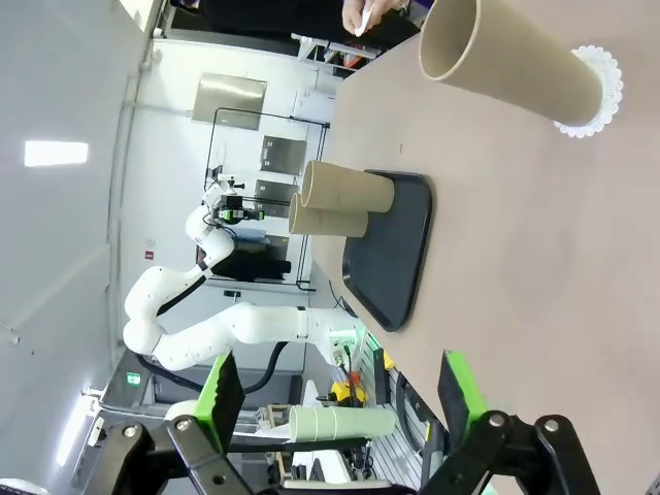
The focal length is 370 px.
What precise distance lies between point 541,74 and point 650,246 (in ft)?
0.51

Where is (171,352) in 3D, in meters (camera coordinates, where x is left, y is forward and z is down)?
(0.474, 0.992, 0.276)

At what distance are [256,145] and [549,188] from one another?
13.657 feet

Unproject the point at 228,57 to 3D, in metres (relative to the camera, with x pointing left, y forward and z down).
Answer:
(1.256, 3.846, -2.347)

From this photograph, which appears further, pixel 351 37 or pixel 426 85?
pixel 351 37

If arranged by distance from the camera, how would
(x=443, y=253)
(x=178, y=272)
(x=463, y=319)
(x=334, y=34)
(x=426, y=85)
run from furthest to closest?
1. (x=334, y=34)
2. (x=178, y=272)
3. (x=426, y=85)
4. (x=443, y=253)
5. (x=463, y=319)

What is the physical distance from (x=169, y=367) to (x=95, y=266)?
316.3cm

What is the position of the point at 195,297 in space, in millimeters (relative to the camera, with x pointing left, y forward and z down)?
(1699, 4316, 491)

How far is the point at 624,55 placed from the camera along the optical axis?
0.721ft

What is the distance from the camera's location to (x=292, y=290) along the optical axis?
4.57 metres

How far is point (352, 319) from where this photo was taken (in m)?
1.12

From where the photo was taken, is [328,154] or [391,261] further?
[328,154]

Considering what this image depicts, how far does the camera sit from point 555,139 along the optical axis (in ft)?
1.03

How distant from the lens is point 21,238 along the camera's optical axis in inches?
73.76

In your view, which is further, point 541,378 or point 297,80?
point 297,80

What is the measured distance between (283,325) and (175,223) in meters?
3.55

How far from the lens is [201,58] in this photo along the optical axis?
3774 mm

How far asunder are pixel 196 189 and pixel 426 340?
13.333 feet

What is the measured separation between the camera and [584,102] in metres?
0.25

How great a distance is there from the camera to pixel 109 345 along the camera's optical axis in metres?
4.01

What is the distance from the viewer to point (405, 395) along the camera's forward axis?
81.8 cm

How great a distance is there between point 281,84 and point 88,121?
7.363 feet

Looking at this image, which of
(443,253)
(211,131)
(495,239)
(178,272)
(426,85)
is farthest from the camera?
(211,131)
